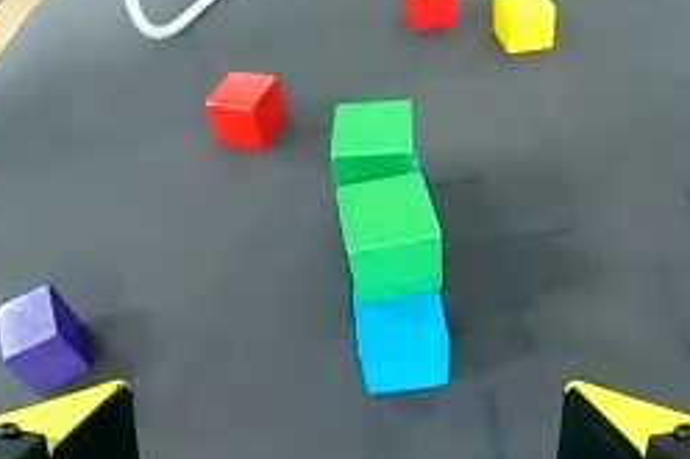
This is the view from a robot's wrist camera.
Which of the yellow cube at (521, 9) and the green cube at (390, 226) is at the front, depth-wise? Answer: green cube
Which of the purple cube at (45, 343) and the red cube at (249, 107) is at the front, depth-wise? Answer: purple cube
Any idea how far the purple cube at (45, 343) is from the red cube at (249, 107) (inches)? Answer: 6.0
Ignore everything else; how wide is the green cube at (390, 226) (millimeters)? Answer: 30
